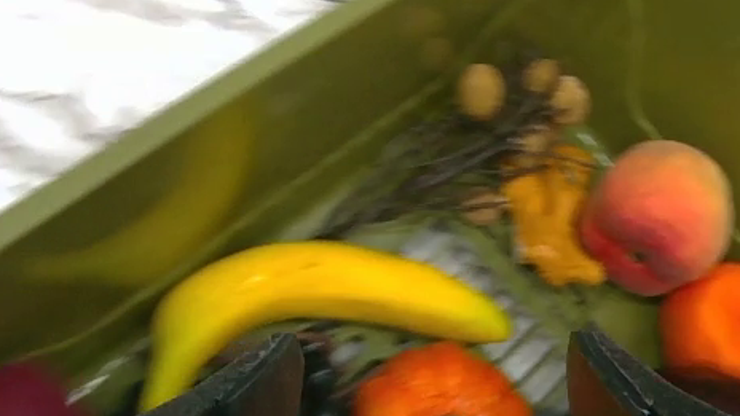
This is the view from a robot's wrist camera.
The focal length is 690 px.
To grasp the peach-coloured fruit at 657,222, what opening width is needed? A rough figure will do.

~7 cm

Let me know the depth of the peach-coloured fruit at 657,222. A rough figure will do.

~33 cm

